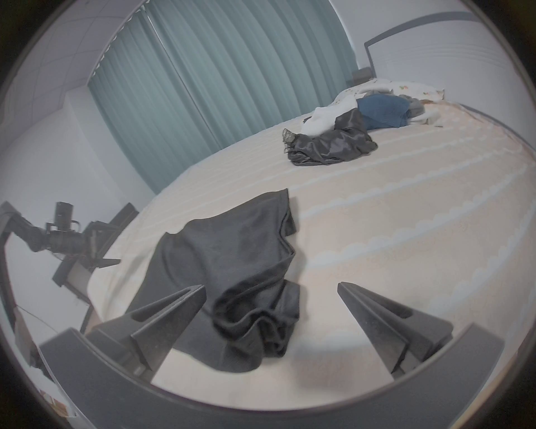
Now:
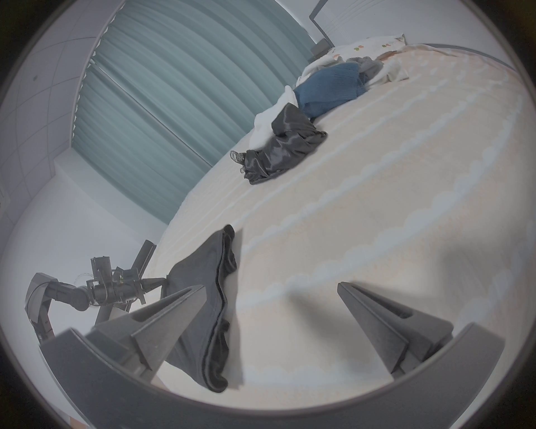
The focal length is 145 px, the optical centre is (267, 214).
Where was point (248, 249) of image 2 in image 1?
[309, 216]
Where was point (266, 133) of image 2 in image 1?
[325, 125]
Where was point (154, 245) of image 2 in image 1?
[136, 210]
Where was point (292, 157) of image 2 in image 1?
[351, 152]
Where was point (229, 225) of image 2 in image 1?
[287, 189]
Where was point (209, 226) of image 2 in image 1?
[236, 193]
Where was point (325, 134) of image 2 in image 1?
[376, 144]
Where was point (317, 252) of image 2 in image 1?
[393, 222]
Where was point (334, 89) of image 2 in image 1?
[385, 113]
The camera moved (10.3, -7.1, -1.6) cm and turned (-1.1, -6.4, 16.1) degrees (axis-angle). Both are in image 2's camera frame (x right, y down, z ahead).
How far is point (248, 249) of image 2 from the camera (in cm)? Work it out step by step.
Same point in image 1: (309, 216)
Lens distortion: small
With the camera's turn undone = (309, 216) rotated by (1.1, 6.4, -16.1) degrees = (325, 199)
Disparity in x = 325 − 248 = 77 px
Pixels from centre = 325 − 267 = 58 px
Depth = (focal length × move right − pixels from centre × move ahead) / disparity = (145 × 10.3 − 58 × (-1.6)) / 77 = (1493.5 − (-92.8)) / 77 = 1586.3 / 77 = 20.6 cm
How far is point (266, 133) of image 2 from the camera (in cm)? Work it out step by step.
Same point in image 1: (325, 125)
Lens distortion: too large to triangulate
Estimated depth ≈ 28.9 cm
